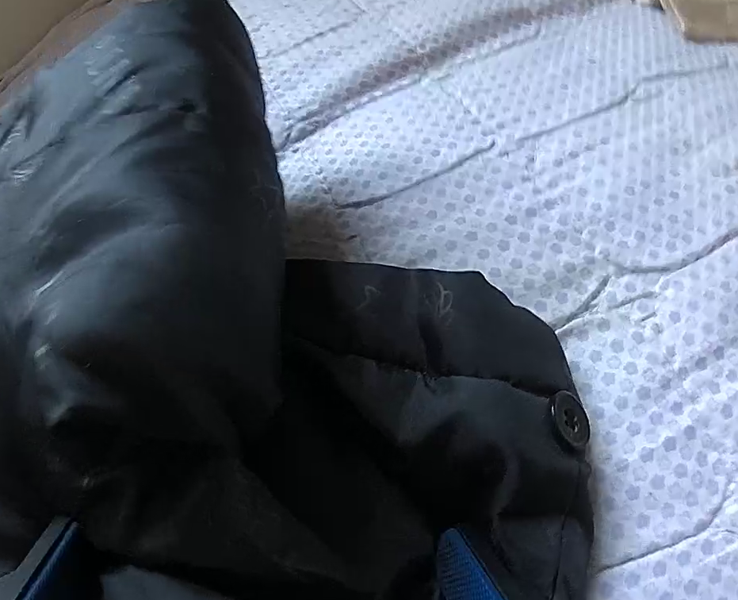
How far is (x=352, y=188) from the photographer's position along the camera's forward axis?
0.20 m

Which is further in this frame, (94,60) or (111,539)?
(94,60)

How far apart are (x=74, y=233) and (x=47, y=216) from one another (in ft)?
0.05

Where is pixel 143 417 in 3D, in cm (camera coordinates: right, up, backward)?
(-3.9, -2.0, -7.8)

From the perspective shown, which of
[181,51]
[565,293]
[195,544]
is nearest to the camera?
[195,544]

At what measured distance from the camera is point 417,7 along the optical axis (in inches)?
9.88

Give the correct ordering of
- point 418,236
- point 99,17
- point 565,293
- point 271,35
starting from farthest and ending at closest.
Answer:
point 99,17 > point 271,35 > point 418,236 > point 565,293

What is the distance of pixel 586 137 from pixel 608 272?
0.201 feet

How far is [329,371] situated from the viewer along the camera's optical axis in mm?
111

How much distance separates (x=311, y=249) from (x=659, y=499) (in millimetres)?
149

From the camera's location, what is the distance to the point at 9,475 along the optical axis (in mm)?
84

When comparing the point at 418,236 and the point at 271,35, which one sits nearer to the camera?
the point at 418,236

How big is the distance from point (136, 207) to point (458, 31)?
0.678 ft

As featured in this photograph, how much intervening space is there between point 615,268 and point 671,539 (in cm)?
8.2

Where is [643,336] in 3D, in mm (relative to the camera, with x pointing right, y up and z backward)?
(84, -6, -132)

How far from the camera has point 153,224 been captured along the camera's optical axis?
93 mm

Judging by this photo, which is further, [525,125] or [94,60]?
[525,125]

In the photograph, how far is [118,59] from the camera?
0.431 feet

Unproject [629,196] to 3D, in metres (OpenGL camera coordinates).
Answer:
(0.094, 0.040, -0.155)

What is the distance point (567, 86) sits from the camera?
188mm

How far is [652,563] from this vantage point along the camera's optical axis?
3.96 inches

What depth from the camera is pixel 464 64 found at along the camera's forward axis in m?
0.21

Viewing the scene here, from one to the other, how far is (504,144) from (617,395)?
104 millimetres
